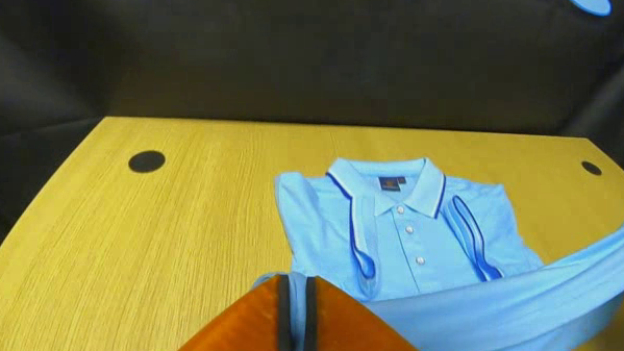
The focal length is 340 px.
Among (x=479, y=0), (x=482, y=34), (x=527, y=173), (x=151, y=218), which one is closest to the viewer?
(x=151, y=218)

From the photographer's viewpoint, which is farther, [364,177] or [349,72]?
[349,72]

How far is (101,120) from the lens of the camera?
0.480 m

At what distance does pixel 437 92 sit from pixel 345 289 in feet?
1.263

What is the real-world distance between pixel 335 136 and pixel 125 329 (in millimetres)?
415

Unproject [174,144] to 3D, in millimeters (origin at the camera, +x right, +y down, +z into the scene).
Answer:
(-201, -49, 455)

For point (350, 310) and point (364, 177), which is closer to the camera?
point (350, 310)

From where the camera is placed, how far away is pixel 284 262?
312mm

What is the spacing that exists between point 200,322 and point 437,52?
1.623ft

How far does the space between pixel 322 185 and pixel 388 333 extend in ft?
1.010

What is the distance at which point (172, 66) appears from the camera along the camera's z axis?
0.427 metres

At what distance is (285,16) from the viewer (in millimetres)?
394

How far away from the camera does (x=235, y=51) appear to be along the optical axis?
0.424m

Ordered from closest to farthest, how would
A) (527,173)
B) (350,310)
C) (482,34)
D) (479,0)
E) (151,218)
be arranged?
(350,310)
(151,218)
(479,0)
(482,34)
(527,173)

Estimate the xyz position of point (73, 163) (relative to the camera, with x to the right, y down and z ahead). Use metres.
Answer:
(-0.339, -0.012, 0.387)

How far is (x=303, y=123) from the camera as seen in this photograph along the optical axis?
529 mm

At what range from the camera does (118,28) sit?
368 millimetres

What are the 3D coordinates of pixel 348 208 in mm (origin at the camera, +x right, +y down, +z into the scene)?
(42, 44, 377)

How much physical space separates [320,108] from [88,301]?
0.430m

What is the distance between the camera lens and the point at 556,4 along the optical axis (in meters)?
0.388

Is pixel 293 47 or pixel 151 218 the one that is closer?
pixel 151 218

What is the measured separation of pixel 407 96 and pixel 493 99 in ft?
0.566

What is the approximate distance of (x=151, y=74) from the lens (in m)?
0.431
